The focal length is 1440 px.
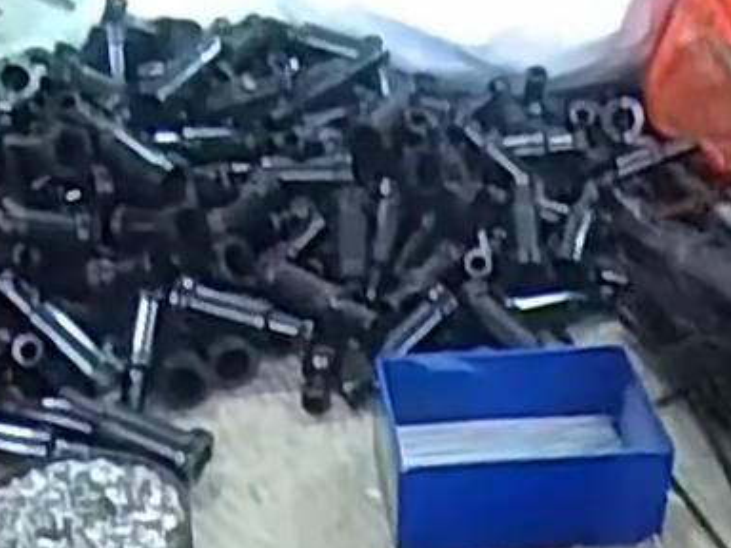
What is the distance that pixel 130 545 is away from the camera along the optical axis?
22.14 inches

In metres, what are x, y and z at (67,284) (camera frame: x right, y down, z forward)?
(-0.138, 0.005, 0.678)

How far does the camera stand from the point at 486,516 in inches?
22.67

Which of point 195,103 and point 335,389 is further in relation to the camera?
point 195,103

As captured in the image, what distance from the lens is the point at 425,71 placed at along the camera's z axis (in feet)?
2.815

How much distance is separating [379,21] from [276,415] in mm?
297

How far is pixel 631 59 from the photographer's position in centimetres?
92.3

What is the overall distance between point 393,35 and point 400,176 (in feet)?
0.533

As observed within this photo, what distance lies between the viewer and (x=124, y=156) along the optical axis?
0.703 meters

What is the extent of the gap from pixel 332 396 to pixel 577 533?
0.137m

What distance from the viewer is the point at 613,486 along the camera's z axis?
0.574 meters

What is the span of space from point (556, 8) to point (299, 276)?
283 millimetres

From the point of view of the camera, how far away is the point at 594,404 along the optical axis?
2.022 feet

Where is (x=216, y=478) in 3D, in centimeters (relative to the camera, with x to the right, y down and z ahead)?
(-6.3, 8.6, 61.0)

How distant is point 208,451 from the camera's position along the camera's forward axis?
0.602 m

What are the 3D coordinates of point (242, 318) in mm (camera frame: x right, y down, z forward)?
(-56, 21, 668)

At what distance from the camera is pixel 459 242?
72.7 centimetres

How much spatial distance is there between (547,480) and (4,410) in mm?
234

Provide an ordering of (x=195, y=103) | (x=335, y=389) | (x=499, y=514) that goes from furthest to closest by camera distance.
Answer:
(x=195, y=103) → (x=335, y=389) → (x=499, y=514)

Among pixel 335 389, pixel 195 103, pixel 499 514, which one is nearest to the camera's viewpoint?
pixel 499 514

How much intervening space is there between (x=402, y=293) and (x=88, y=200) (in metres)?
0.157
